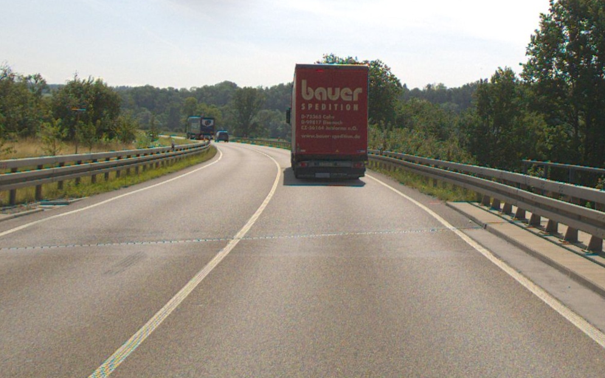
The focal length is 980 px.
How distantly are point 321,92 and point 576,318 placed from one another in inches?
995

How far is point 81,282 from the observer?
10685 millimetres

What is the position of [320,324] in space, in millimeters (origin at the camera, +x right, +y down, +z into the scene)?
(151, 1084, 8362)

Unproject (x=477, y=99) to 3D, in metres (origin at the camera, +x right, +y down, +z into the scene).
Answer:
(14.04, -6.85, 77.77)

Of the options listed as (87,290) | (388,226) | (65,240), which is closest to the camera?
(87,290)

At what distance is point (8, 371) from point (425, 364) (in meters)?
2.73

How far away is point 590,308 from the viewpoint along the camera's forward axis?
8.95 meters

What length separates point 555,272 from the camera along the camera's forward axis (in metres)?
11.5

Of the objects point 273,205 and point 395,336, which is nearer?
point 395,336

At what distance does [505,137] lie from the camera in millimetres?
76506

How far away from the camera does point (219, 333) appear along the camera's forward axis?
25.9 ft

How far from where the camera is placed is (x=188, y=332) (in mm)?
7971

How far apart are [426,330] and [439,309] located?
99 centimetres

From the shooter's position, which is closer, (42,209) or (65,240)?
(65,240)

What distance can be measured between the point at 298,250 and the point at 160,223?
14.3ft

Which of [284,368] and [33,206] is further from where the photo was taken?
[33,206]

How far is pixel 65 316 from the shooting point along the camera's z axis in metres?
8.71

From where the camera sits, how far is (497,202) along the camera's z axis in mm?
21172

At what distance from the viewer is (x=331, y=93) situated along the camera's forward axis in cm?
3331

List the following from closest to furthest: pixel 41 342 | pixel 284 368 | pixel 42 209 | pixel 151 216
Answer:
1. pixel 284 368
2. pixel 41 342
3. pixel 151 216
4. pixel 42 209

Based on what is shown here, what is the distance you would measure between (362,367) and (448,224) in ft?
37.3

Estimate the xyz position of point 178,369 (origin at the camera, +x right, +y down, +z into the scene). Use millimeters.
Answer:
(-817, 1139, 6656)

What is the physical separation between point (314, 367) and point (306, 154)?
88.3 feet
